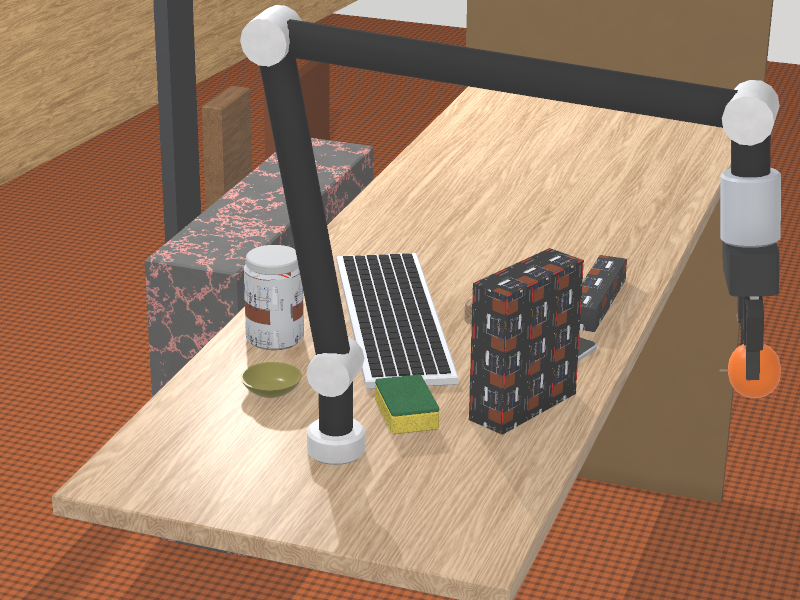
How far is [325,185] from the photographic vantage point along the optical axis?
383.1 centimetres

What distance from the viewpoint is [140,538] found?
3746 mm

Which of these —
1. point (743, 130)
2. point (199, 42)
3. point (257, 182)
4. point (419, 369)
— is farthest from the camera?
point (199, 42)

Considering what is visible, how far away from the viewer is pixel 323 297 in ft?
7.24

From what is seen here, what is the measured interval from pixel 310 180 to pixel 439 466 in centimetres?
41.4

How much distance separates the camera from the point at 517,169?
325.6 centimetres

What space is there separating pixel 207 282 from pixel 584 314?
1029 mm

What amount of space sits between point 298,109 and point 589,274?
2.521 feet

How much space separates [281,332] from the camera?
256.4 cm

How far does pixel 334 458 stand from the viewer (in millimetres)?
2279

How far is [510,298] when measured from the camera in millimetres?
2281

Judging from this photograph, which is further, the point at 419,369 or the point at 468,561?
the point at 419,369

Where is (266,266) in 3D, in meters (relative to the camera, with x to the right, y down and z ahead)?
(-0.189, -0.047, 2.523)

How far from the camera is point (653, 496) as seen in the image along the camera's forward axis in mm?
3921

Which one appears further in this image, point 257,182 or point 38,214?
point 38,214

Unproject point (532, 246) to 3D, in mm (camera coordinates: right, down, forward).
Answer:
(218, -88, 2935)

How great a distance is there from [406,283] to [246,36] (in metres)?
0.76
